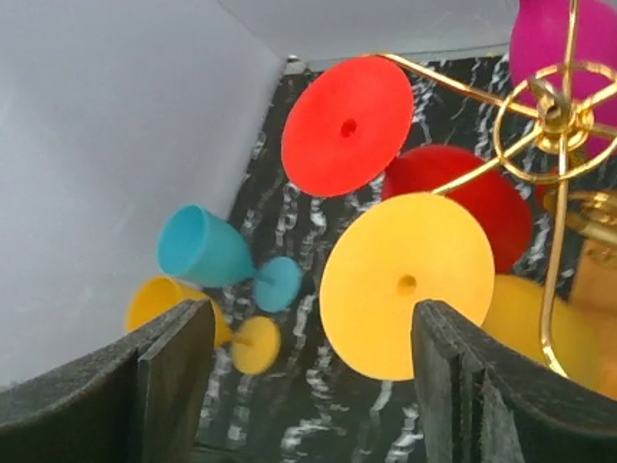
Looking at the point at (36, 148) and the point at (217, 174), what sits nearer the lens is the point at (36, 148).
Comparing the point at (185, 234) and the point at (517, 240), the smaller distance from the camera belongs to the point at (517, 240).
The distance between the camera and the point at (378, 328) comes out to twenty-two centimetres.
From where the picture was taken, the point at (507, 429) is about seven centimetres away.
